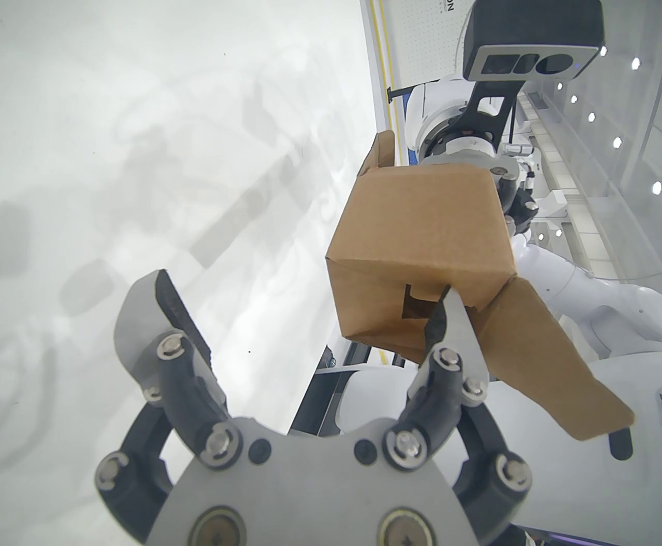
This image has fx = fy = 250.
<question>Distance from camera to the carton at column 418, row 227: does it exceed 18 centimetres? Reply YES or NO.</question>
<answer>NO</answer>
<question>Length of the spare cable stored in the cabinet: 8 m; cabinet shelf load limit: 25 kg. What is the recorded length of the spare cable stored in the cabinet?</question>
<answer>The recorded length of the spare cable is 8 m.</answer>
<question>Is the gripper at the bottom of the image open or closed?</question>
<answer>It is open.</answer>
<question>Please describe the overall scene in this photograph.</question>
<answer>A two-fingered robotic gripper extends from the bottom of the view, with a brown cardboard box near its right finger. A broad white surface fills the left side, while white robotic equipment and a dark sensor-like device appear on the right. Small bright lights are visible in the background at the far right.</answer>
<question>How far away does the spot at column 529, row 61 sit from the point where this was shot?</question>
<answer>12 centimetres.</answer>
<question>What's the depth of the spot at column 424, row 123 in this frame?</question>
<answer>24 centimetres from the camera.</answer>
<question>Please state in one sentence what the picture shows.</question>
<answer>The picture shows a robotic gripper with one finger at a brown cardboard box, beside a broad white surface and other robotic equipment.</answer>
